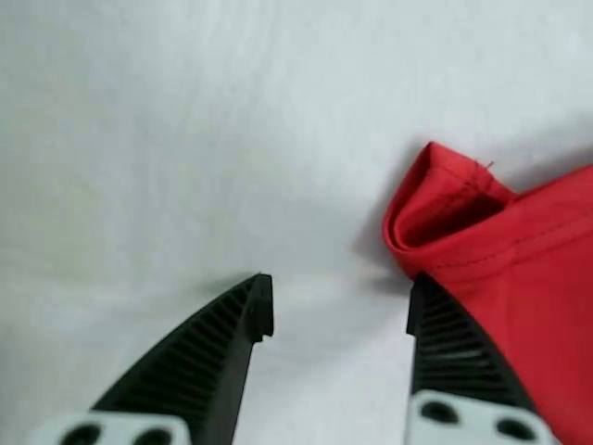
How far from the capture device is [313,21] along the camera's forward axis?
0.12m

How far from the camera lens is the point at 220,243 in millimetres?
124

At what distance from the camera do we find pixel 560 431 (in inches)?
5.41

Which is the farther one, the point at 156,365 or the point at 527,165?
the point at 527,165

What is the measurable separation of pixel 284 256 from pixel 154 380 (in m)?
0.05

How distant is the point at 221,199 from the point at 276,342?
0.154 ft

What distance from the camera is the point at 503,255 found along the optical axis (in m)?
0.13

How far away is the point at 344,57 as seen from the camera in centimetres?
11.7

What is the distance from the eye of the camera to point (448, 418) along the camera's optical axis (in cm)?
7.5

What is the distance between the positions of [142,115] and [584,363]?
0.16 metres

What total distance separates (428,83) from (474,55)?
0.049 feet

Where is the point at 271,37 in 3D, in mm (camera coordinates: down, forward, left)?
(-51, 115, 7)

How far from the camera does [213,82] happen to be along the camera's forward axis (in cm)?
11.7

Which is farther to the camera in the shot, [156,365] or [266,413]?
[266,413]

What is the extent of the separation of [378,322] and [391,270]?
1.7 cm

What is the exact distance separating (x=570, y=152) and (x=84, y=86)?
0.461 ft

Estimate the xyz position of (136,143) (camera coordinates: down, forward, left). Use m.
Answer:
(-0.023, 0.119, 0.045)

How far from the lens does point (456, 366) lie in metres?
0.09

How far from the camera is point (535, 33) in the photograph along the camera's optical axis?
11.8cm

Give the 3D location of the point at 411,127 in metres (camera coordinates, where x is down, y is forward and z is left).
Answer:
(-0.028, 0.121, -0.033)
